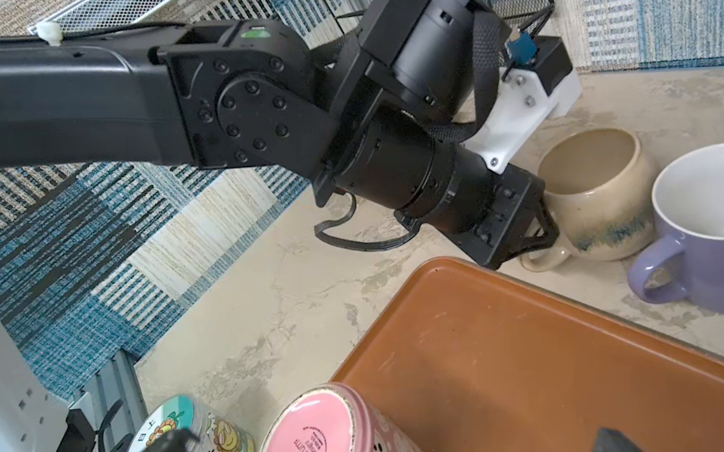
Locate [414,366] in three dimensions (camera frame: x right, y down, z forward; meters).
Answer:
(0.051, 0.126, 0.395)

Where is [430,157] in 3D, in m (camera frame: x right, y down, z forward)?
(0.043, -0.040, 0.251)

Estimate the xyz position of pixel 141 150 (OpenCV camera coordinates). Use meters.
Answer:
(-0.111, -0.036, 0.219)

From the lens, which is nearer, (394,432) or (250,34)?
(250,34)

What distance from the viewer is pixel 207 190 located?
2.506 feet

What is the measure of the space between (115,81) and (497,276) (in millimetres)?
338

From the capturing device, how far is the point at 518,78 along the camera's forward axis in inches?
10.36

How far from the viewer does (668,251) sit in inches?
10.25

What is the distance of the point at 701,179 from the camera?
0.287 metres

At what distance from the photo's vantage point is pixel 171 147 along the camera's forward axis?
0.711 ft

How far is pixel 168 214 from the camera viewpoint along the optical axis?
0.735m

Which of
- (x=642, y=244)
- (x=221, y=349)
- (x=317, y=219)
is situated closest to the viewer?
(x=642, y=244)

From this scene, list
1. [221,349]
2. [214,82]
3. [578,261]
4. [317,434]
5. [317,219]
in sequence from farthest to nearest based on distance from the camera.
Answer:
1. [317,219]
2. [221,349]
3. [578,261]
4. [317,434]
5. [214,82]

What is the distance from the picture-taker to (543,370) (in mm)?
325

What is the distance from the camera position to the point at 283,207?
2.793ft

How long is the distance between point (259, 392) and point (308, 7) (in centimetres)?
65.2

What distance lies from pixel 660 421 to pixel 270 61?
318 mm

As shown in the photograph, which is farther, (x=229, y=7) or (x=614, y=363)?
(x=229, y=7)

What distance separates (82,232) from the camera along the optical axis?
67.3cm

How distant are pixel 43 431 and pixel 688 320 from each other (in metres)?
0.528

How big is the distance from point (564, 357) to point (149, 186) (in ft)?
2.178

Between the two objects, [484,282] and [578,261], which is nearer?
[578,261]

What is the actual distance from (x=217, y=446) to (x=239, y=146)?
30.0 centimetres
